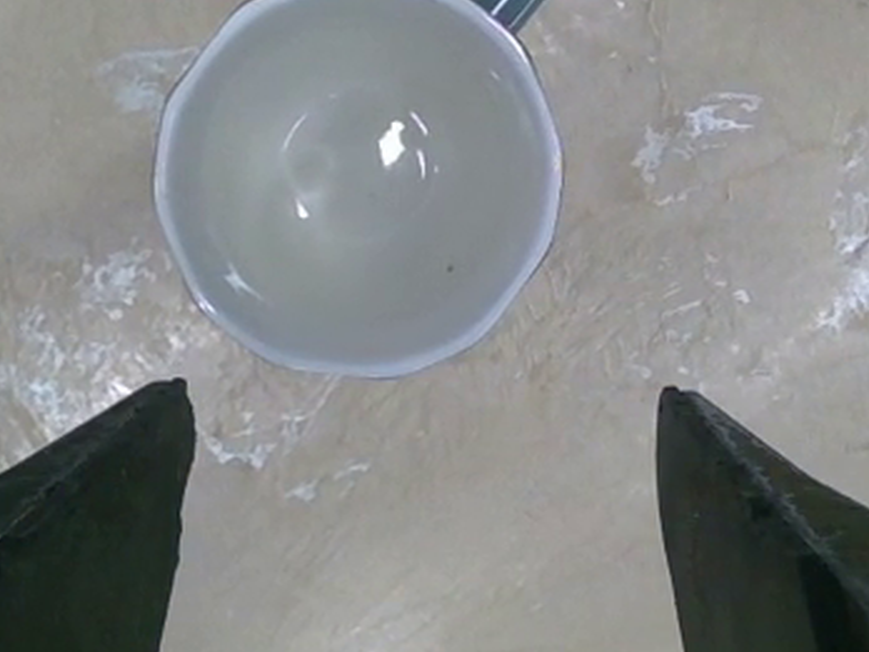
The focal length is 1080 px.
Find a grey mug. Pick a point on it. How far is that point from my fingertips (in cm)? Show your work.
Where the fingertips would meet: at (423, 408), depth ≈ 14.8 cm
Grey mug: at (358, 173), depth ≈ 26.4 cm
Ahead = object depth - fingertip depth = 26.4 - 14.8 = 11.6 cm
Right of the fingertips ≈ -2.2 cm
Down from the fingertips ≈ -3.8 cm
Total distance = √(ahead² + right² + down²) = √(11.6² + (-2.2)² + (-3.8)²) = 12.4 cm
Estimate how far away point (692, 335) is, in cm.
34.6
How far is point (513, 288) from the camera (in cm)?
22.3
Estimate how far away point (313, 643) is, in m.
0.34
